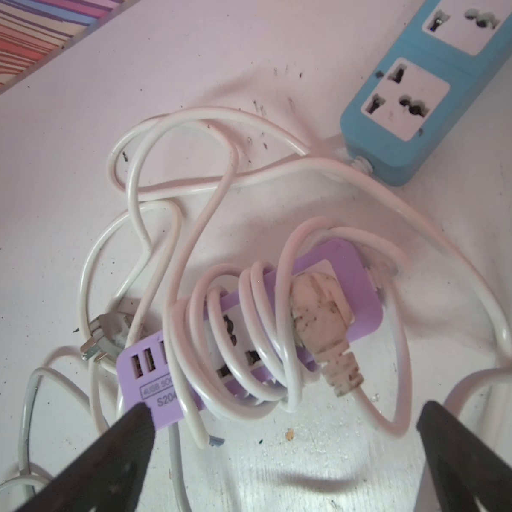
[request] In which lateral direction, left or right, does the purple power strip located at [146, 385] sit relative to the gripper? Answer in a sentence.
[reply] From the hand's current position, the purple power strip located at [146, 385] is to the left.
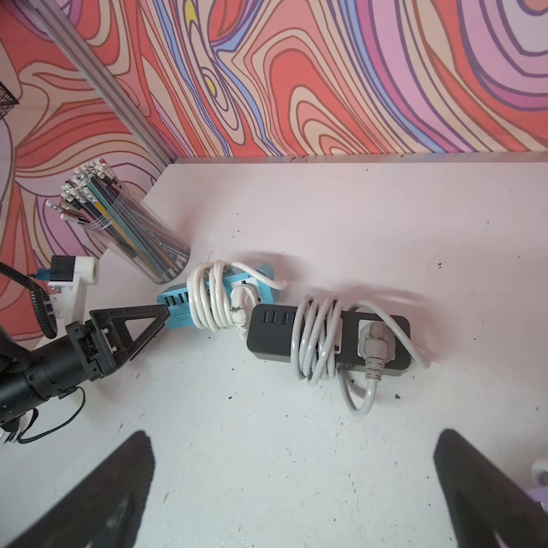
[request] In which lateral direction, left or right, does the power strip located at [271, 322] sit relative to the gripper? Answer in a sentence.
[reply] From the hand's current position, the power strip located at [271, 322] is to the left.
